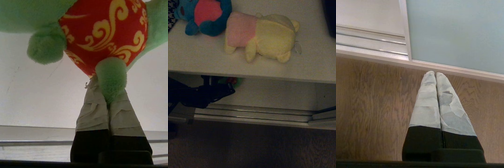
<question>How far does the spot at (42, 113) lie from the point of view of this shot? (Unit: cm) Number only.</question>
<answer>22.8</answer>
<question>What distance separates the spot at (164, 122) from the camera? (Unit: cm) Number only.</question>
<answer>35.9</answer>
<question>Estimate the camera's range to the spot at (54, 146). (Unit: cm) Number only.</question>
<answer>25.4</answer>
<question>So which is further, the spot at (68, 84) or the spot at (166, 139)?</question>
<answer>spot at (166, 139)</answer>
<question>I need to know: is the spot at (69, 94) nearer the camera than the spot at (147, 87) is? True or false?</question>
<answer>True</answer>
